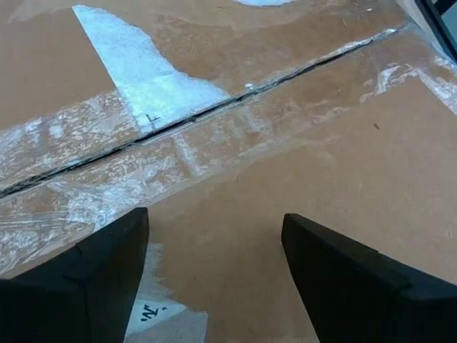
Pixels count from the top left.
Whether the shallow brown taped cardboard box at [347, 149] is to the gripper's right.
Yes
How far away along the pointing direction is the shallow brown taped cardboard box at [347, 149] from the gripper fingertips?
Around 39 mm
